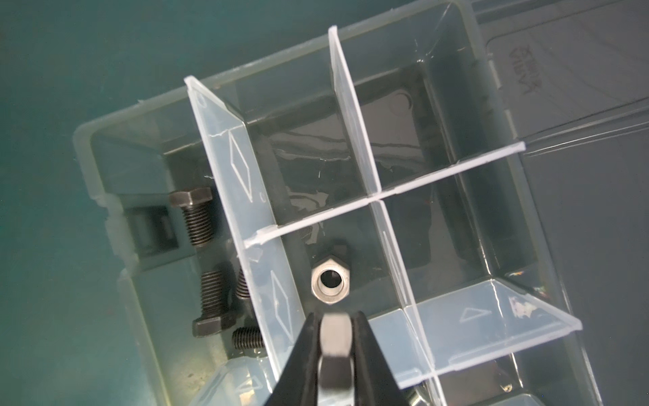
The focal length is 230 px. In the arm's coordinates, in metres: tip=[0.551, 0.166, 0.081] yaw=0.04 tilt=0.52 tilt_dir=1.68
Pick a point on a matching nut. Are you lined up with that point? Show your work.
Matching nut: pixel (328, 281)
Going straight down, the gripper lands at: (329, 326)
Gap right in the image ~ -0.003 m
Gap up in the image ~ 0.001 m
Image right, in the arm's axes = (cos(yaw), sin(yaw)) = (cos(0.04), sin(0.04)) = (0.999, 0.040)
Image up, in the arm's axes = (-sin(yaw), cos(yaw)) = (-0.040, 0.999)
Move = gap right * image right + gap up * image up = -0.003 * (0.999, 0.040) + 0.001 * (-0.040, 0.999) = (-0.003, 0.001) m
Target = tip + move = (0.551, 0.166) + (-0.003, 0.001) = (0.548, 0.167) m
Distance to move = sqrt((-0.003)**2 + 0.001**2) = 0.003 m
Lined up (within 0.02 m)? 0.003 < 0.02, so yes
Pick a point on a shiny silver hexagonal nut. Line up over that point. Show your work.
Shiny silver hexagonal nut: pixel (333, 352)
Going straight down, the gripper lands at: (329, 326)
Gap right in the image ~ 0.002 m
Gap up in the image ~ 0.003 m
Image right, in the arm's axes = (cos(yaw), sin(yaw)) = (cos(0.04), sin(0.04)) = (0.999, 0.040)
Image up, in the arm's axes = (-sin(yaw), cos(yaw)) = (-0.040, 0.999)
Move = gap right * image right + gap up * image up = 0.002 * (0.999, 0.040) + 0.003 * (-0.040, 0.999) = (0.002, 0.003) m
Target = tip + move = (0.551, 0.166) + (0.002, 0.003) = (0.553, 0.169) m
Distance to move = sqrt(0.002**2 + 0.003**2) = 0.004 m
Already lined up (within 0.02 m)? 0.004 < 0.02, so yes
